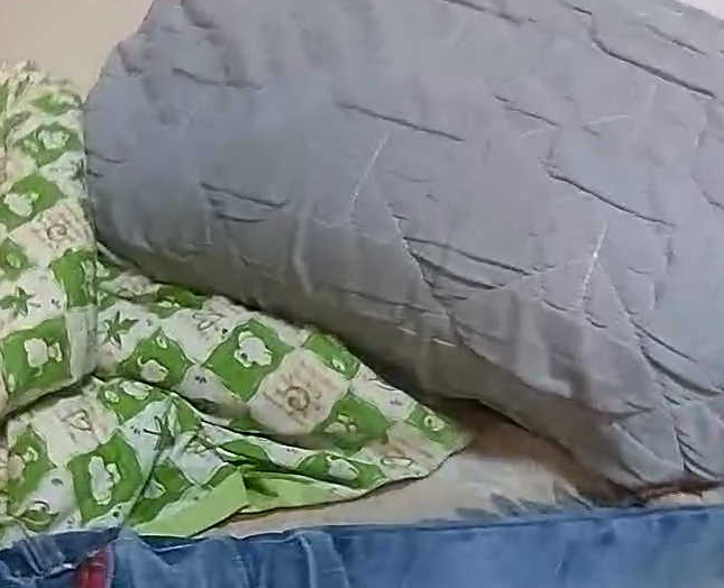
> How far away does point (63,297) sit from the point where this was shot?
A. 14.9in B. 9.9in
A
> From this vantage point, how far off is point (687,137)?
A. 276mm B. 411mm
B
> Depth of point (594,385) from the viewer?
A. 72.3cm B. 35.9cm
B
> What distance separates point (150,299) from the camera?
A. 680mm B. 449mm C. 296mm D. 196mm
B
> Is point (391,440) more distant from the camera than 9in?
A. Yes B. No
A
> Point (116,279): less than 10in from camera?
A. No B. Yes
A
